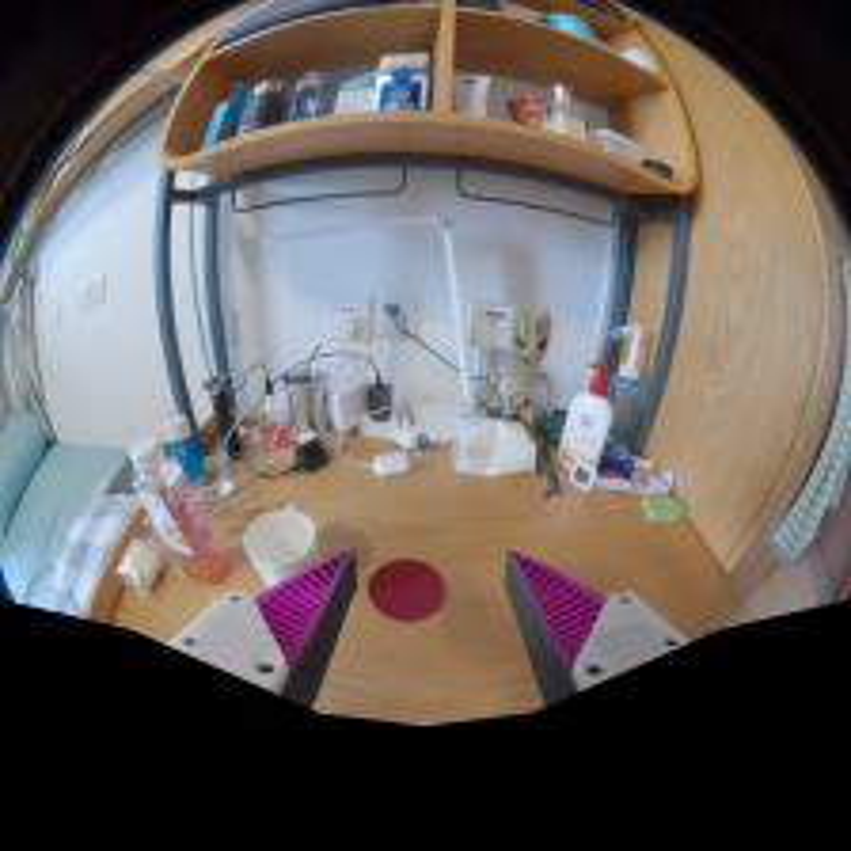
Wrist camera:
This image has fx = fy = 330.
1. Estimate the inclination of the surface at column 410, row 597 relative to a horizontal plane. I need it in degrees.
0
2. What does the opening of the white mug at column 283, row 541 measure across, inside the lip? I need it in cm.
7
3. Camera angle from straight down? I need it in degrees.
60
